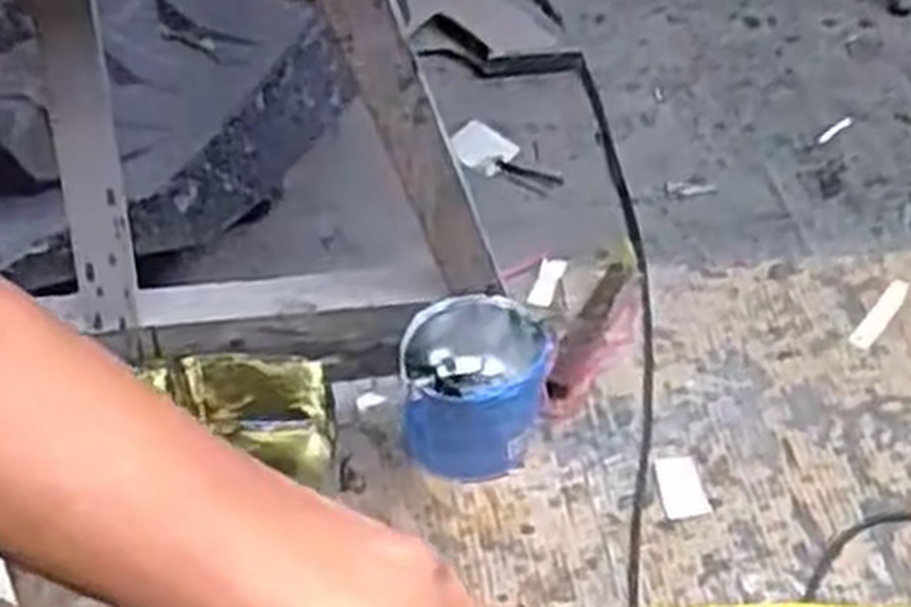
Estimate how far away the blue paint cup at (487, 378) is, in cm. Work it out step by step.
Opposite edges: (477, 294), (477, 484)
True size ≈ 15.2 cm
Size in the image = 484 - 294 = 190 px
Focal length ≈ 1220 px
Depth = focal length · true size / size in the image = 1220 · 15.2 / 190 = 97.6 cm
